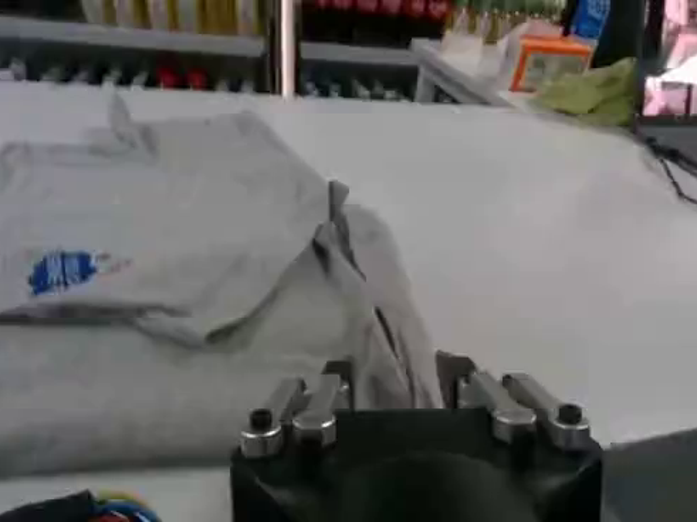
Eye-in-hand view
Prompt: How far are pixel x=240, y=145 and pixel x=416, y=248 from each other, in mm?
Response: 248 mm.

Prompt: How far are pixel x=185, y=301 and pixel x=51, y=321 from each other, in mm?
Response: 72 mm.

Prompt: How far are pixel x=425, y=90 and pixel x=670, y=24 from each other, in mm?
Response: 663 mm.

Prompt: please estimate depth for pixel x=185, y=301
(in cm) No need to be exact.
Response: 30 cm.

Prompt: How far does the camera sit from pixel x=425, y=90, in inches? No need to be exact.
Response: 50 in.

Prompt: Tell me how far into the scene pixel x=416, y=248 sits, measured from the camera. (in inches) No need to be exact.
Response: 15 in.

